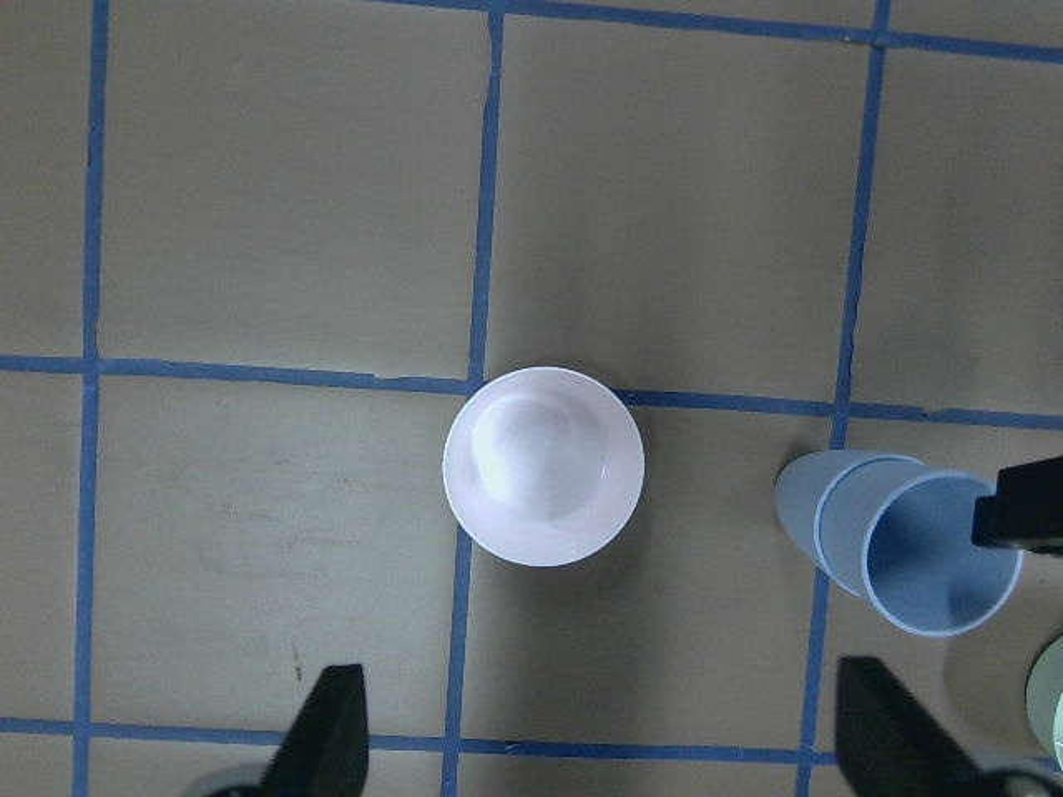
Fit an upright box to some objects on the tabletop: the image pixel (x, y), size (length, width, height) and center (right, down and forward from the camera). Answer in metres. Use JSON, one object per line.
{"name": "white plate", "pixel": [543, 465], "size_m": [0.118, 0.117, 0.036], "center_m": [0.007, 0.041, 0.482]}

